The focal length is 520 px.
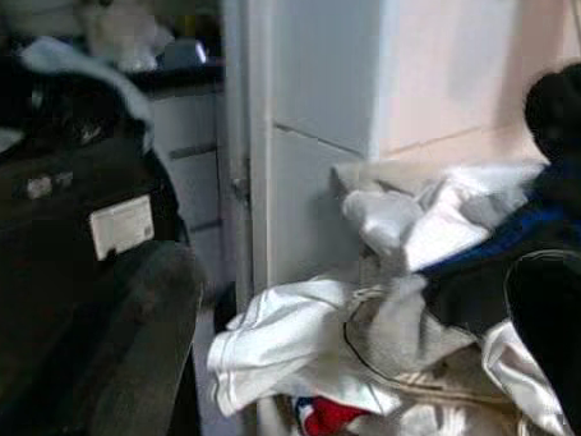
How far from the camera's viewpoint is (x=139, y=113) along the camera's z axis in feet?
1.678

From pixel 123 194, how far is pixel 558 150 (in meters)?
0.392

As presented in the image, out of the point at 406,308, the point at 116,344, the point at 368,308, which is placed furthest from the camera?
the point at 368,308

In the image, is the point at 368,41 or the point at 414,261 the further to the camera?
the point at 368,41

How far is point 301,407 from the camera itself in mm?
348

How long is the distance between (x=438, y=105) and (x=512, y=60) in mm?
115

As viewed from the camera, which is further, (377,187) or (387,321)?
(377,187)

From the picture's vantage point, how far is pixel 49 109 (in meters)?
0.618

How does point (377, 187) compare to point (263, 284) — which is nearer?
point (377, 187)

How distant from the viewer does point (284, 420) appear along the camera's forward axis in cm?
33.7

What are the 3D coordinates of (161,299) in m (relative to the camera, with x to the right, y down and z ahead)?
(-0.020, 0.013, 0.082)

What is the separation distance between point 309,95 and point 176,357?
0.398 m

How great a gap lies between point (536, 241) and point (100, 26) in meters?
1.212

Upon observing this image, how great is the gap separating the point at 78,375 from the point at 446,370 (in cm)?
24.8

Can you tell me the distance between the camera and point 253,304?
0.383 metres

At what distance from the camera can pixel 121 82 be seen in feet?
1.784

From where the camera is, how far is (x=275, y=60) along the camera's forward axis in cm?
48.1

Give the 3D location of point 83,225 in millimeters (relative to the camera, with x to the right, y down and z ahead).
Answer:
(-195, 7, 498)

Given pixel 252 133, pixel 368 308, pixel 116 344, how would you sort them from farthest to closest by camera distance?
pixel 252 133, pixel 368 308, pixel 116 344

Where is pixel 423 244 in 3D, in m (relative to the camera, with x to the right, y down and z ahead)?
(0.070, 0.014, 0.269)

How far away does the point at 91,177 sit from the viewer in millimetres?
492

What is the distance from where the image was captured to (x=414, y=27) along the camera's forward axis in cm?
40.3

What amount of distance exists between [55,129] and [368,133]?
0.323 meters
